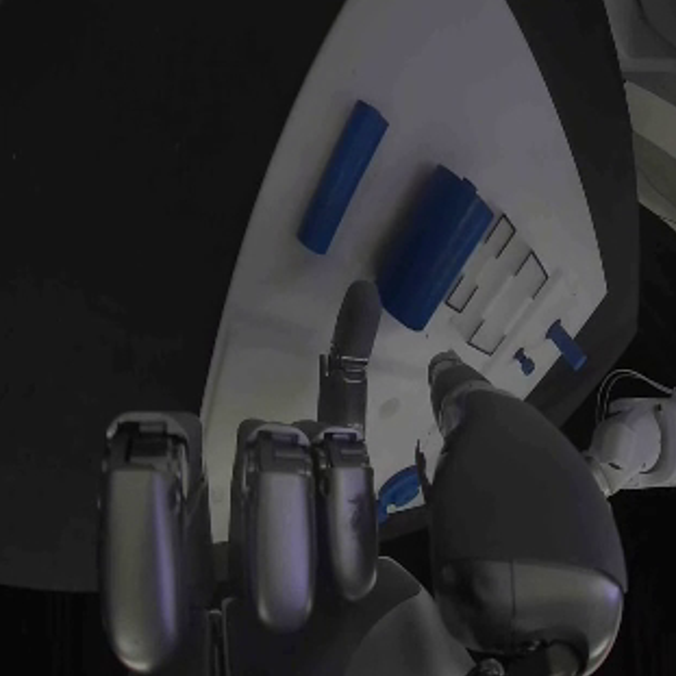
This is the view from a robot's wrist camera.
1. The spot at pixel (x=348, y=124) or the spot at pixel (x=598, y=370), farther from camera? Use a full sentence.
Between the spot at pixel (x=348, y=124) and the spot at pixel (x=598, y=370), the object deeper in the scene is the spot at pixel (x=598, y=370).
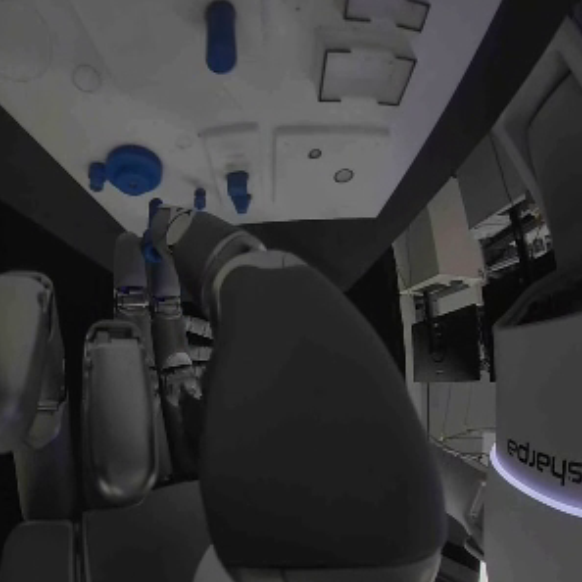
2. The spot at pixel (x=108, y=202) or the spot at pixel (x=48, y=98), farther from camera? Use a full sentence.
Between the spot at pixel (x=108, y=202) and the spot at pixel (x=48, y=98), the object deeper in the scene is the spot at pixel (x=108, y=202).
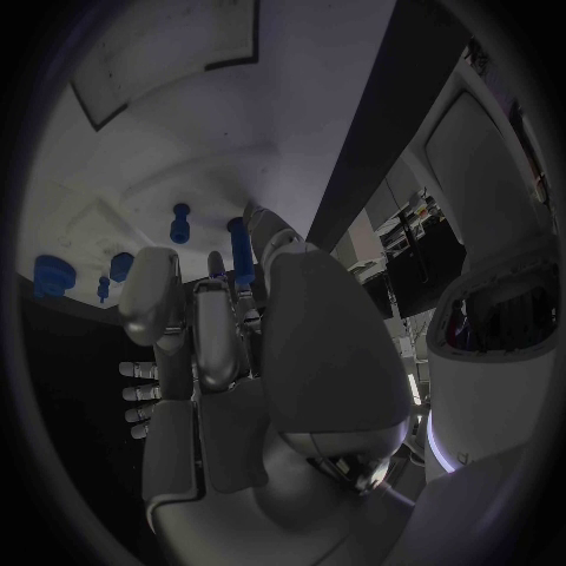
3. The upright blue peg at pixel (x=241, y=248) or the spot at pixel (x=310, y=222), farther from camera? Use a full sentence.
Between the upright blue peg at pixel (x=241, y=248) and the spot at pixel (x=310, y=222), the object deeper in the scene is the spot at pixel (x=310, y=222).
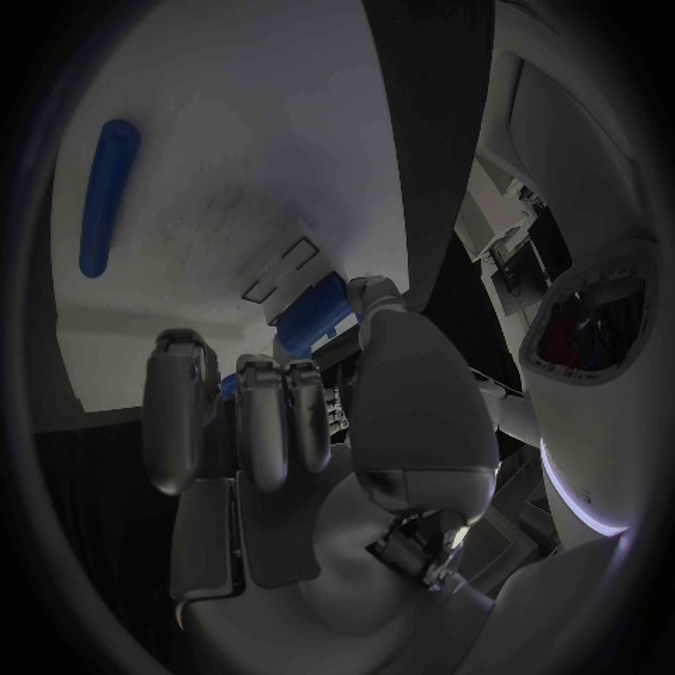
4. The spot at pixel (x=273, y=300) or the board at pixel (x=225, y=141), farther from camera? Use a full sentence.
Between the spot at pixel (x=273, y=300) and the board at pixel (x=225, y=141), the object deeper in the scene is the spot at pixel (x=273, y=300).
